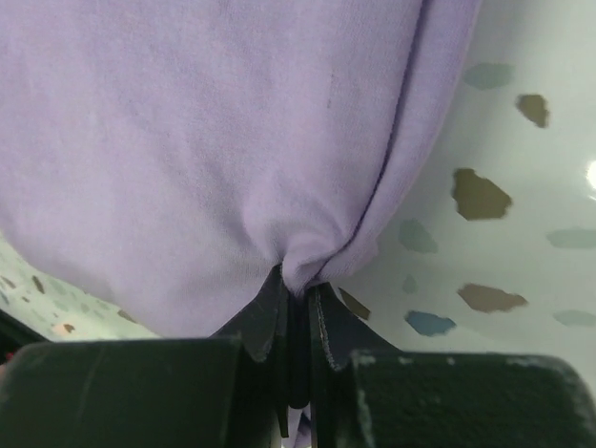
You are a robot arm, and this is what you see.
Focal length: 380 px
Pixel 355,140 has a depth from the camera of 4.2 inches.
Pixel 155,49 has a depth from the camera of 5.3 inches.
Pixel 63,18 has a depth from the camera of 5.8 inches.
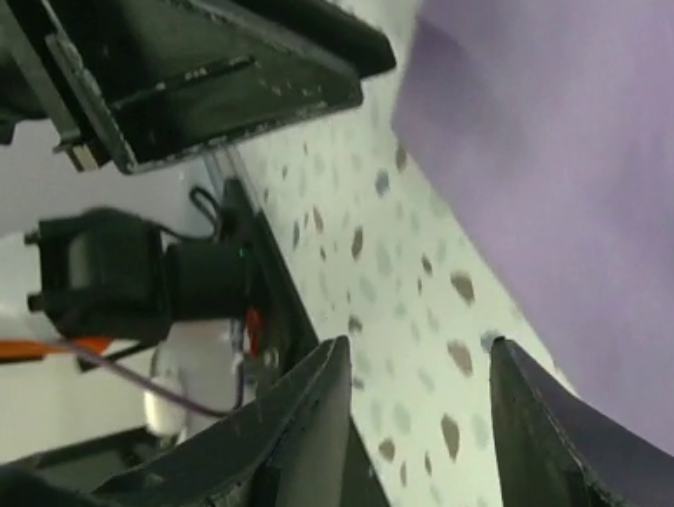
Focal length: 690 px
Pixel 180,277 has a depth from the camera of 20.1 inches.
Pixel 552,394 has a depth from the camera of 4.1 inches.
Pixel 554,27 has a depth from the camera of 9.0 inches.
